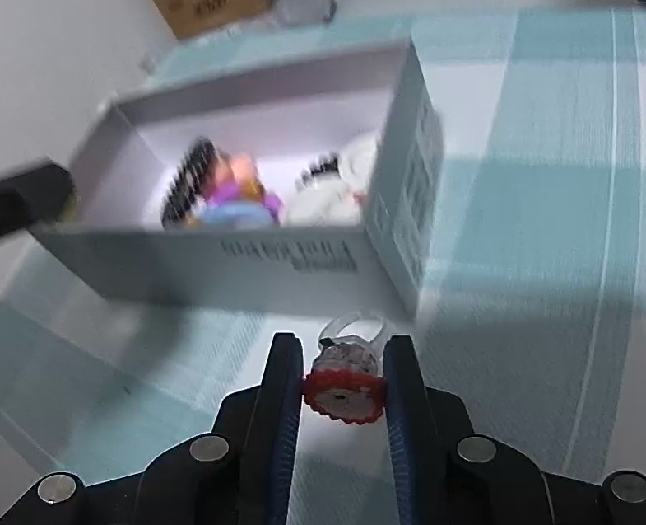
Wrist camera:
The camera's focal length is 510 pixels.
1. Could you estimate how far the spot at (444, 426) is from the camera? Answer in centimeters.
8.8 centimeters
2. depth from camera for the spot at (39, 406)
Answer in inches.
9.4 inches
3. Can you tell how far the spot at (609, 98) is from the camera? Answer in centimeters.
20.9 centimeters
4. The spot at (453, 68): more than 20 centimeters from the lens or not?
Yes
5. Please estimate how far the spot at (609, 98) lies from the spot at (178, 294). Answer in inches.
8.9 inches
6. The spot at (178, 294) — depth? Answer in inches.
8.9 inches
